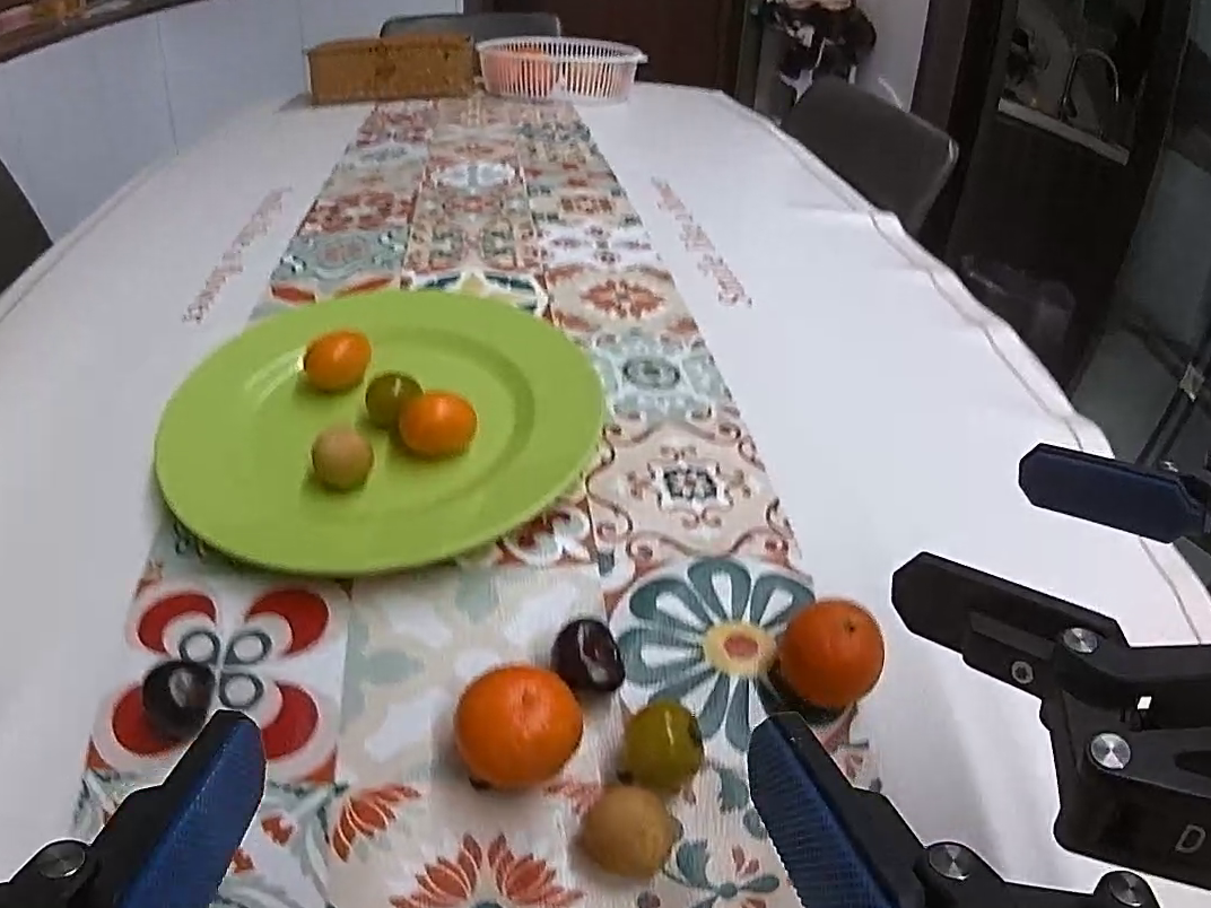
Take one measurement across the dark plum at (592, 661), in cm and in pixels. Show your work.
Actual size ≈ 2.8 cm
Edge pixels: (561, 628), (618, 688)
Size in pixels = √((618 − 561)² + (688 − 628)²) = 83 px
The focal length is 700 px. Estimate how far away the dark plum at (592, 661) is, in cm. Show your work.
Depth = focal length × actual size / size in pixels = 700 × 2.8 / 83 = 23.6 cm
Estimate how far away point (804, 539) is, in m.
0.293
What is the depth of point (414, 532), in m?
0.274
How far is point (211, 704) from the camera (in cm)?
23.6
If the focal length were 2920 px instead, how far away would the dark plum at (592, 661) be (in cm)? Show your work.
Depth = focal length × actual size / size in pixels = 2920 × 2.8 / 83 = 98.5 cm
